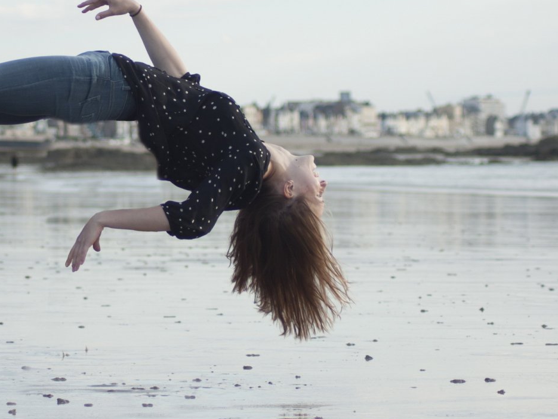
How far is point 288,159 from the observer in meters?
5.56

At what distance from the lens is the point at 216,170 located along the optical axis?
5162 mm

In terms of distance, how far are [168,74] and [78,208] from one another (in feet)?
64.3

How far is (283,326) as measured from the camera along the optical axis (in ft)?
19.2

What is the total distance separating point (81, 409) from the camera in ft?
18.1

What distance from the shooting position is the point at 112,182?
142 ft

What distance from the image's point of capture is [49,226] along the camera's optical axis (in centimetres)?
1875

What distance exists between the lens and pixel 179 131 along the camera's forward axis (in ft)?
17.1

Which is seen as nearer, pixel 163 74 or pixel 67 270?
pixel 163 74

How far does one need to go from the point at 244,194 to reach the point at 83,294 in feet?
15.6

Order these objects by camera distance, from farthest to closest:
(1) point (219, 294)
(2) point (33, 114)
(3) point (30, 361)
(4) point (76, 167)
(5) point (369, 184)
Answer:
(4) point (76, 167) → (5) point (369, 184) → (1) point (219, 294) → (3) point (30, 361) → (2) point (33, 114)

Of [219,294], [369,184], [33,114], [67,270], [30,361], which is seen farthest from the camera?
[369,184]

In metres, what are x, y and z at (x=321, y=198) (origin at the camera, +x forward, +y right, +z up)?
(5.70, 0.19, 0.05)

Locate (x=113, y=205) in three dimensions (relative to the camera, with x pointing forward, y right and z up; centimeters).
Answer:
(2546, -341, 7)

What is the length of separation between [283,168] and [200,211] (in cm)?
61

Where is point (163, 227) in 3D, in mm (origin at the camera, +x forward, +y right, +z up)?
(5038, -471, -74)

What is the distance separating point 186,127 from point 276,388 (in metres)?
1.59

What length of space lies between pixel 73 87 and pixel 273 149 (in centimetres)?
106

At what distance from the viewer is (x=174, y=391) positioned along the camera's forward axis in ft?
19.7

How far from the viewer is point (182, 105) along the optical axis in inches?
204

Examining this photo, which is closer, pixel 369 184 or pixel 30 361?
pixel 30 361

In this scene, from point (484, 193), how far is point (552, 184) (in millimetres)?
9465
